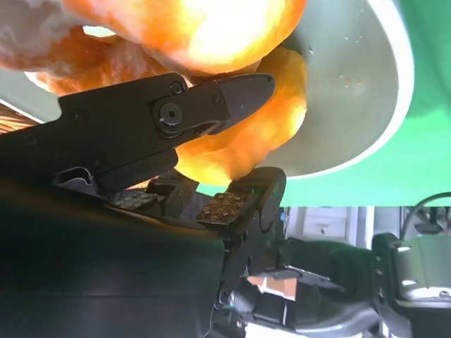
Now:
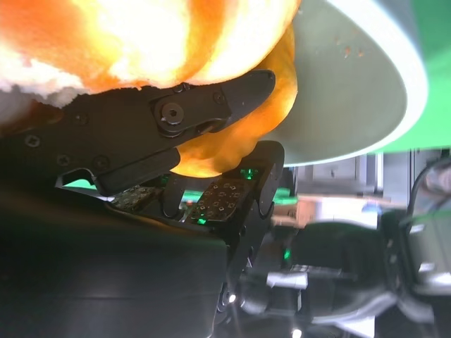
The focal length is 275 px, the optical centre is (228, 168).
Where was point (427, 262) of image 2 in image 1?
[409, 279]
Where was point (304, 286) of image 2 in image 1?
[294, 297]
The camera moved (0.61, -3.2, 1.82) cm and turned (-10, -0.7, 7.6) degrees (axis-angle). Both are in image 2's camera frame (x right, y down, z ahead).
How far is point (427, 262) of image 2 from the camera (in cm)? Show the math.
Match in image 1: (409, 279)
Lens distortion: small
Corrected for the turn = (409, 279) rotated by (10, 0.7, -7.6) degrees = (415, 204)
Shift in y = 204 - 262 = -58 px
Pixels from centre = 204 - 168 = 36 px
Depth = (focal length * move down - pixels from centre * move ahead) / shift = (275 * (-3.2) - 36 * 1.82) / (-58) = (-880 - 65.52) / (-58) = -945.52 / (-58) = 16.3 cm
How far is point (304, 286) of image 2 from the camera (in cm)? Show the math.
Match in image 1: (294, 297)
Lens distortion: small
Corrected for the turn = (294, 297) rotated by (10, 0.7, -7.6) degrees = (306, 234)
Shift in y = 234 - 286 = -52 px
Pixels from centre = 234 - 168 = 66 px
Depth = (focal length * move down - pixels from centre * move ahead) / shift = (275 * (-3.2) - 66 * 1.82) / (-52) = (-880 - 120.12) / (-52) = -1000.12 / (-52) = 19.2 cm
